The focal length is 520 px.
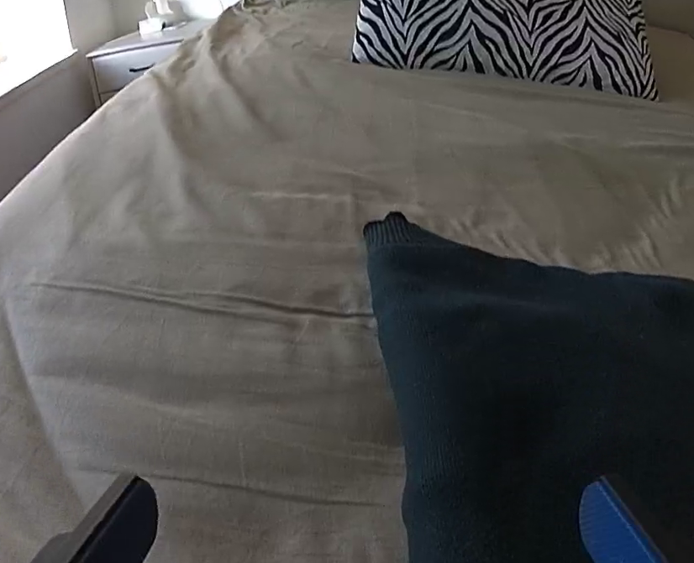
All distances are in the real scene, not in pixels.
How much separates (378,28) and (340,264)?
2.209 ft

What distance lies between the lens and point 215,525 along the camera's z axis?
0.734 ft

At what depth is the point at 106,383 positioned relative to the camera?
29.3cm

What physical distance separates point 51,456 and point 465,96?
702mm

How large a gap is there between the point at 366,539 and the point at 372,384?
0.097m

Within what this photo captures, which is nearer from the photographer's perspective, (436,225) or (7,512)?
(7,512)

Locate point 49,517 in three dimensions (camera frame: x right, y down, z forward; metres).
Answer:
(-0.159, 0.120, 0.220)

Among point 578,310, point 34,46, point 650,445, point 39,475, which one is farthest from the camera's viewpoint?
point 34,46

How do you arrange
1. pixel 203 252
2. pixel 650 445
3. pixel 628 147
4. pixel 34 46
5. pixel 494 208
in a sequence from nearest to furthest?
pixel 650 445 < pixel 203 252 < pixel 494 208 < pixel 628 147 < pixel 34 46

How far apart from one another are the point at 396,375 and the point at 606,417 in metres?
0.108

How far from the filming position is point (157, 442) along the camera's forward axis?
261 millimetres

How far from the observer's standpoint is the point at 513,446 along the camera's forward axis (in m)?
0.211

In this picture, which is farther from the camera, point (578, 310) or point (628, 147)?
point (628, 147)

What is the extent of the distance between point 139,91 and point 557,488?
859 millimetres

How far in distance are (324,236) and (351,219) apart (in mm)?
34

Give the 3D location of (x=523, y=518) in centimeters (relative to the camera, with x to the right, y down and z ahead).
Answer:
(7.1, 9.4, 18.2)

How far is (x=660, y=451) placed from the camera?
0.677 ft

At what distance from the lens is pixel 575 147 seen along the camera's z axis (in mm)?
573

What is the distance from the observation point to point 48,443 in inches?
10.14

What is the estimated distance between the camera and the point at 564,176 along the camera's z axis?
20.26 inches

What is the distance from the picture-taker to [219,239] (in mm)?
411

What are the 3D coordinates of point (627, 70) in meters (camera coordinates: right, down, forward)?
(0.518, -0.411, 0.813)

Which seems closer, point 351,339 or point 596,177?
point 351,339
